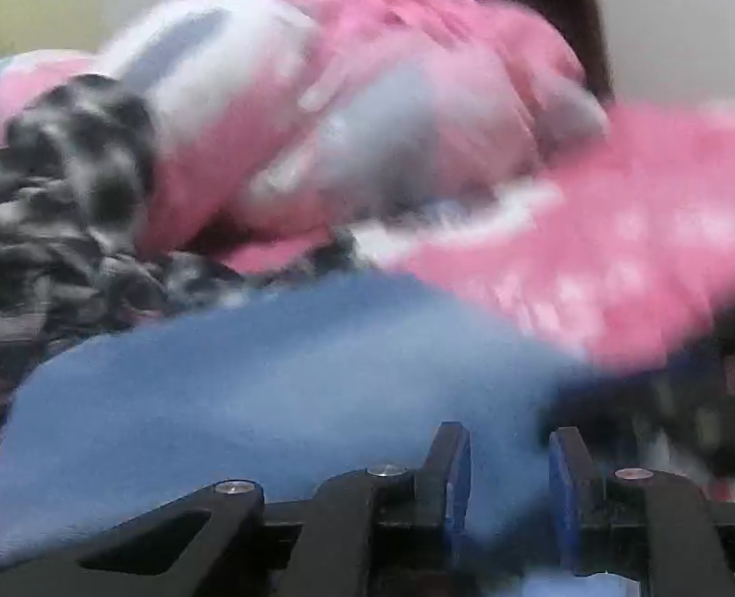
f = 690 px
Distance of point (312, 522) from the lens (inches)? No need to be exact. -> around 4 in
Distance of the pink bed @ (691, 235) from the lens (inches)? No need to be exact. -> around 17 in
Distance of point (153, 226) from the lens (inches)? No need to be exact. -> around 25 in
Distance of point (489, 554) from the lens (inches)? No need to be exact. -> around 8 in
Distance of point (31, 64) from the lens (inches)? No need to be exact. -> around 33 in
